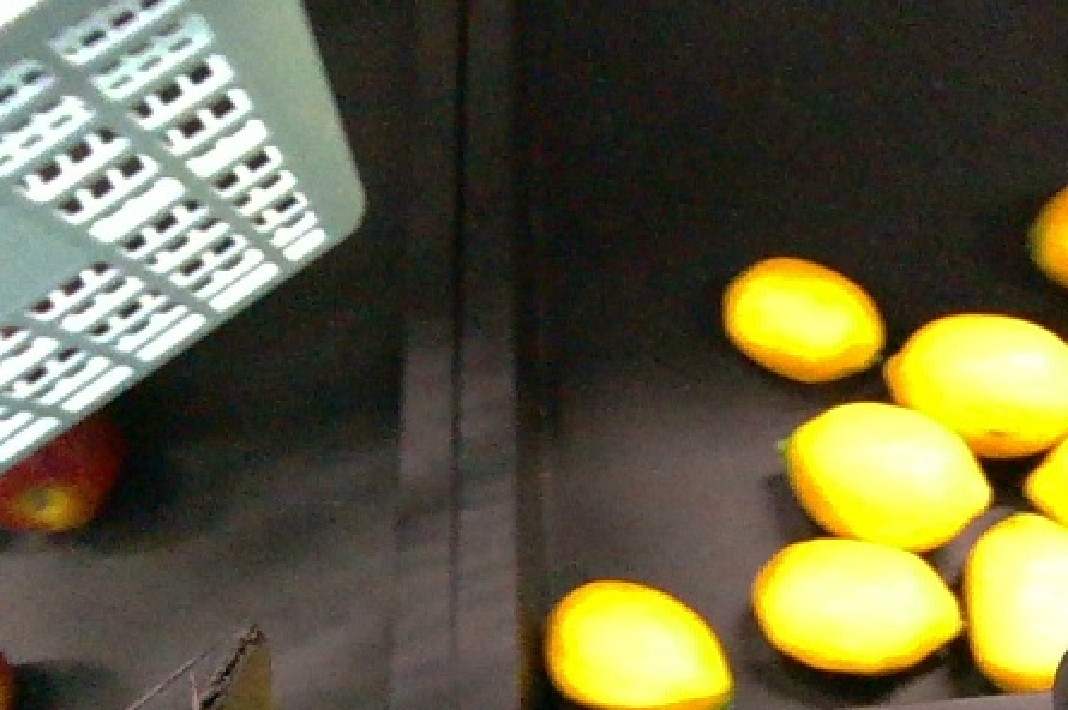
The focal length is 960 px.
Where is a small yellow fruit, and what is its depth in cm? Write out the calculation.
Position in the image: (841, 605)
Edge pixels: (751, 594), (961, 620)
Apparent span = √((961 - 751)² + (620 - 594)²) = 212 px
Actual span ≈ 8.5 cm
Depth = focal length × actual span / apparent span = 960 × 8.5 / 212 = 38.5 cm
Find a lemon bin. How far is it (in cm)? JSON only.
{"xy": [884, 332], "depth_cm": 48.6}
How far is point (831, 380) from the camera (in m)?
0.479
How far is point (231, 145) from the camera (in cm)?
25.7
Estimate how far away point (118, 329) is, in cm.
29.2
